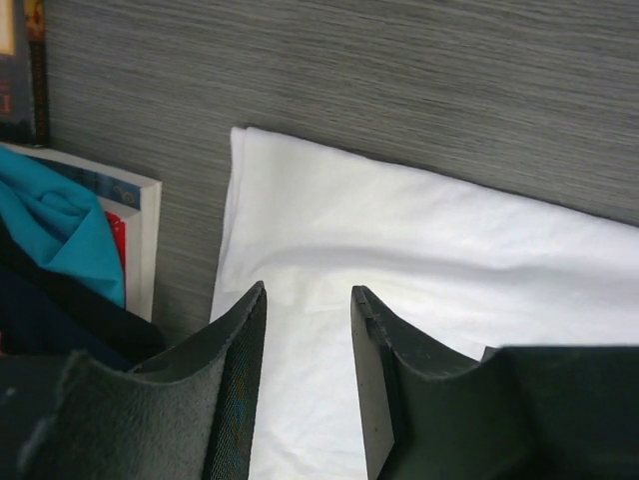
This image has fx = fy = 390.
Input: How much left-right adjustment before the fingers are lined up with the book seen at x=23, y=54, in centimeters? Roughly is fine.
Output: 19 cm to the left
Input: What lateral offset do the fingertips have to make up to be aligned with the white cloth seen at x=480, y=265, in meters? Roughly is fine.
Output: 0.11 m to the right
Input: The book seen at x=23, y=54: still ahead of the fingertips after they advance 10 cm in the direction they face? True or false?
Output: True
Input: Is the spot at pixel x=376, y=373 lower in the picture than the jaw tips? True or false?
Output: True
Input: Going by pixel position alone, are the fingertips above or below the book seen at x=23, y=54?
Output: Below
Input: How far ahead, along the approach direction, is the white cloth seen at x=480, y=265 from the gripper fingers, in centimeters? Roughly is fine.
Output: 7 cm
